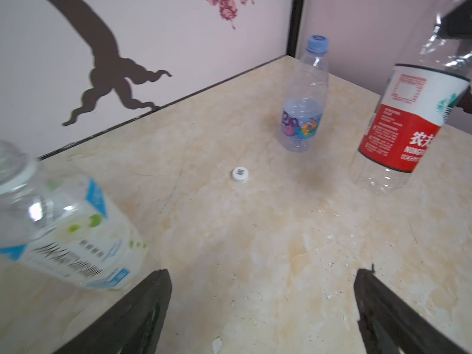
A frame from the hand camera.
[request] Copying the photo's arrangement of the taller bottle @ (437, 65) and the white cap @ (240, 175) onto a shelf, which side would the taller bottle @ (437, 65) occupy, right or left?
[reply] Right
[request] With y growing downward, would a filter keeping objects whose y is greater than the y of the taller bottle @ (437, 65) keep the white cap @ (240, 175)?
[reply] Yes
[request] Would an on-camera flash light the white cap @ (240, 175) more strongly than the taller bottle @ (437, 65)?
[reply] No
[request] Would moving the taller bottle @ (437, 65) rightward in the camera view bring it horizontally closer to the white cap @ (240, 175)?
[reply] No
